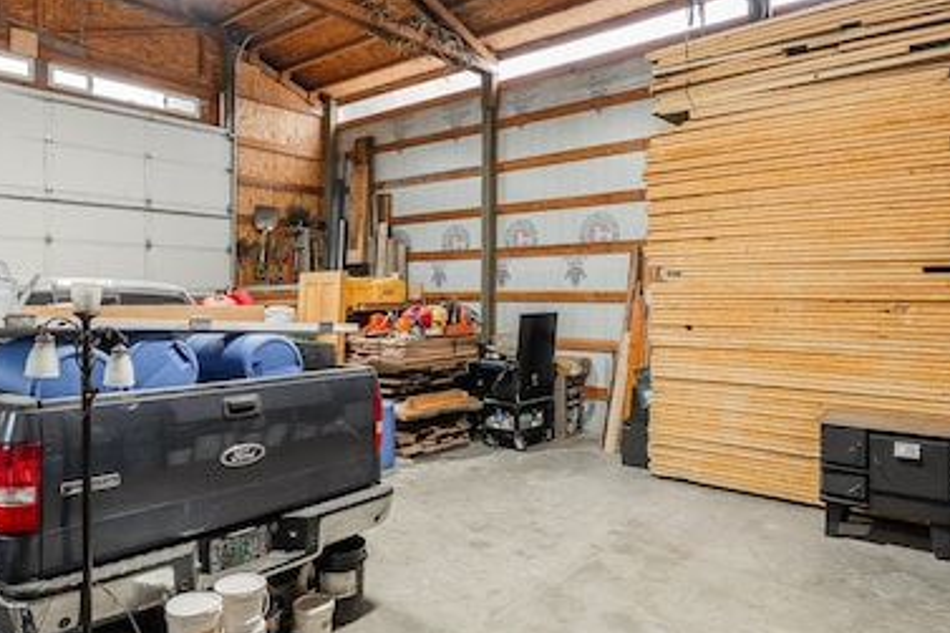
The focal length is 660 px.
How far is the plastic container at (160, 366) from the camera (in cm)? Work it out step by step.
Endpoints: (132, 363), (198, 363)
Actual size: about 27.2 cm
Size in pixels = 198 - 132 = 66 px
Distance = focal length * actual size / size in pixels = 660 * 27.2 / 66 = 272.0 cm
